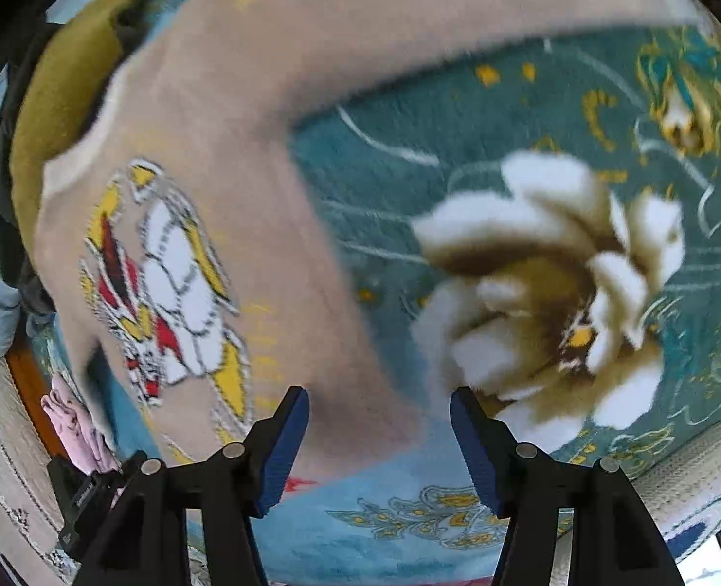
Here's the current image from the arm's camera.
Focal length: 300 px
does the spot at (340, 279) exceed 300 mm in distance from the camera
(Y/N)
N

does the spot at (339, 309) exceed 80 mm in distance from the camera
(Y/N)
Y

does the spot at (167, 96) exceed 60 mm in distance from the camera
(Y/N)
Y

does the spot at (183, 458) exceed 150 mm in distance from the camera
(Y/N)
Y

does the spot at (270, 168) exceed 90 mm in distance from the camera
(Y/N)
Y

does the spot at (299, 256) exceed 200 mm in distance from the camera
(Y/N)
N

